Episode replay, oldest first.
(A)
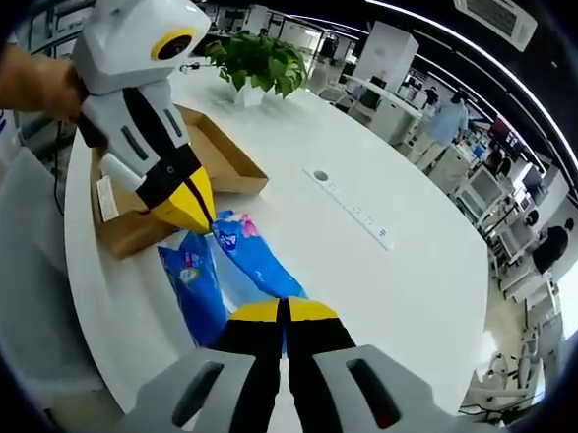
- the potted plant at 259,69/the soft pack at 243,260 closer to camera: soft pack
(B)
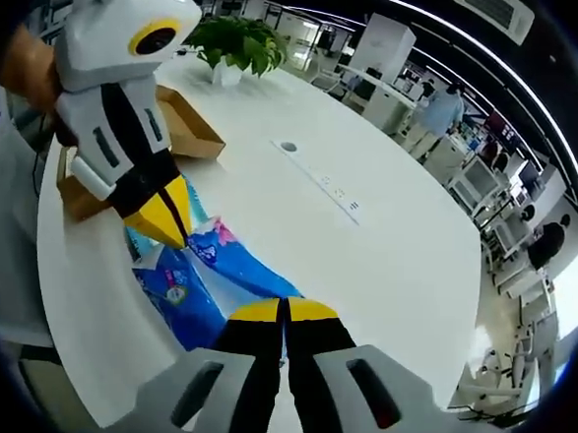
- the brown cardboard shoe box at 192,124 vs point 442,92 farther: point 442,92
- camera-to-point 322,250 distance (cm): 33
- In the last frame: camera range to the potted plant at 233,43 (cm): 49
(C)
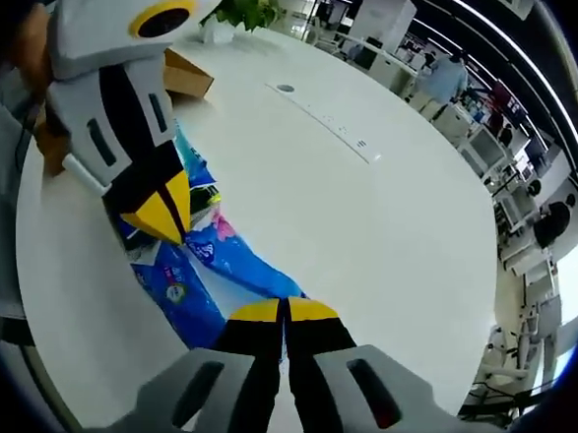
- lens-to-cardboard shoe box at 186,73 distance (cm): 22
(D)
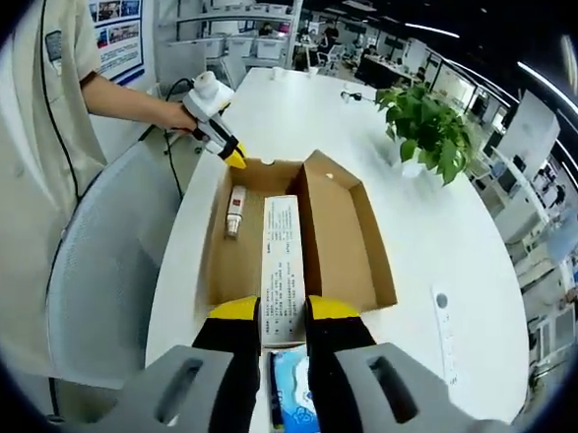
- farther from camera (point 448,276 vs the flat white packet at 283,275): point 448,276
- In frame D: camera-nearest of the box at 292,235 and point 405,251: box at 292,235
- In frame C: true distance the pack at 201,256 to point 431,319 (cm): 29
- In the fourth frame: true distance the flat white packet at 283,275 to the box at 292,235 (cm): 3
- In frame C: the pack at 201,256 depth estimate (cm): 13
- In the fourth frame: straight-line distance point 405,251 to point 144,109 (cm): 62
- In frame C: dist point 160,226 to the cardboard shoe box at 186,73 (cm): 26
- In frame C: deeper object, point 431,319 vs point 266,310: point 431,319
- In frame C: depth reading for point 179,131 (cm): 20
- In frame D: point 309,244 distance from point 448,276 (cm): 40
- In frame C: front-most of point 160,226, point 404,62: point 160,226
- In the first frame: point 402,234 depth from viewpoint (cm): 47
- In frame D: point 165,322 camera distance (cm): 27
